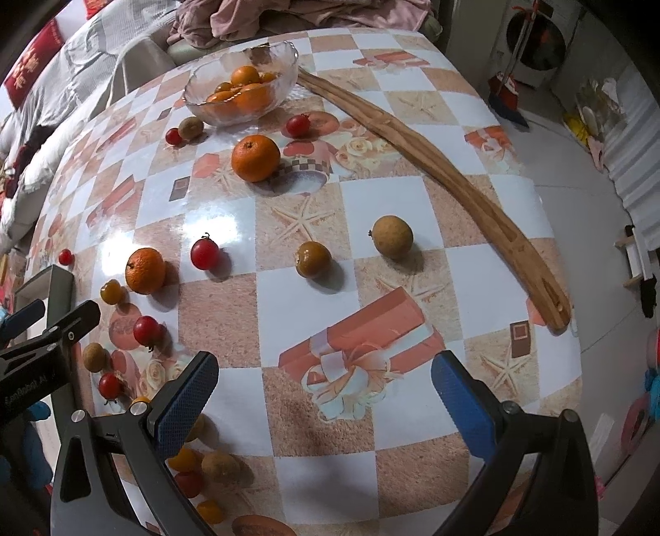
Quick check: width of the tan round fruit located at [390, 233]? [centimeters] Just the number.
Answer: 2.7
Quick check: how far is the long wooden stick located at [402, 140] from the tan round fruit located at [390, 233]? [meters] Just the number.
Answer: 0.094
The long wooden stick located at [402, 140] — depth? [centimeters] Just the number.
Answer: 17.5
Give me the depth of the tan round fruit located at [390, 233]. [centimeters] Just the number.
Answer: 14.5
